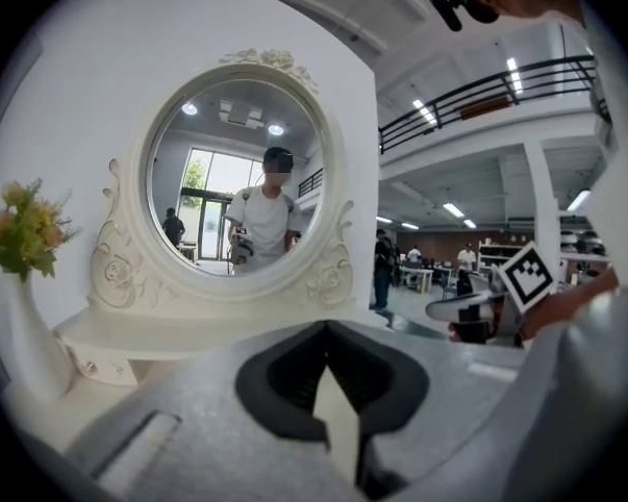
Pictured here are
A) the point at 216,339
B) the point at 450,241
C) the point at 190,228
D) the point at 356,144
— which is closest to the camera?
the point at 216,339

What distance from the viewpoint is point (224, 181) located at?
0.327 metres

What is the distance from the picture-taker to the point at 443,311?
18.7cm

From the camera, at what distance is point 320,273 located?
0.409 metres

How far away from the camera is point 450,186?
2.493 metres

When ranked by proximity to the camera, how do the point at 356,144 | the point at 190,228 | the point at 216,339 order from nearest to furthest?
the point at 216,339, the point at 190,228, the point at 356,144

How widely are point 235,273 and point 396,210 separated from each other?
460.8cm

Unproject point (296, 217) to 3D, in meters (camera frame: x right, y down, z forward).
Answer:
(-0.046, -0.088, 0.400)

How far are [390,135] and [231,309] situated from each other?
12.023 feet

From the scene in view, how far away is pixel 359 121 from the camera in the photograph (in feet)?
1.572

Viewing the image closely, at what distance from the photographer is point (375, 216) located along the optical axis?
1.847 ft

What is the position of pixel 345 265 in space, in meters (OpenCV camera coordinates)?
(0.090, 0.041, 0.448)

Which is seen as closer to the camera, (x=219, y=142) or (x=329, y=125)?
(x=219, y=142)

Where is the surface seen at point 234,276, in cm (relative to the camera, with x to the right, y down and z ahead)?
(-17.2, 5.6, 32.2)

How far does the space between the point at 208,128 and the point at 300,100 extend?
0.277 meters

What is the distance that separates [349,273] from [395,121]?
11.454ft

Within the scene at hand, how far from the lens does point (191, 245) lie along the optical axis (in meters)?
0.295

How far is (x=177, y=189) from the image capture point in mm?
272

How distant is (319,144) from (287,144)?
95 millimetres

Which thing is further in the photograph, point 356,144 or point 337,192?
point 356,144

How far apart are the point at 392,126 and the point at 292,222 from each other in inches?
138.40

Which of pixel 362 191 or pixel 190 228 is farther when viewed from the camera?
pixel 362 191

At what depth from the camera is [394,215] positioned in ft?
13.612
